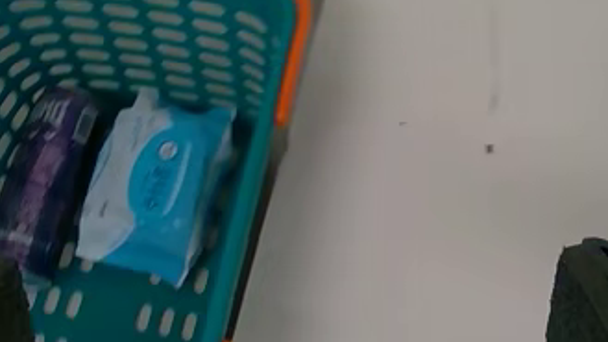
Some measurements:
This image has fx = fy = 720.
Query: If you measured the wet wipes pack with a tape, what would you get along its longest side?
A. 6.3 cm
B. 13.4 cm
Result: B
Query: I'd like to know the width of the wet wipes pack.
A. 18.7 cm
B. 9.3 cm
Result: B
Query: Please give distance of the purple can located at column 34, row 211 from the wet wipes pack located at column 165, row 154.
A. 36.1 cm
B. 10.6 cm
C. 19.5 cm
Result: B
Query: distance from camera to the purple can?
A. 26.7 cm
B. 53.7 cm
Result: B
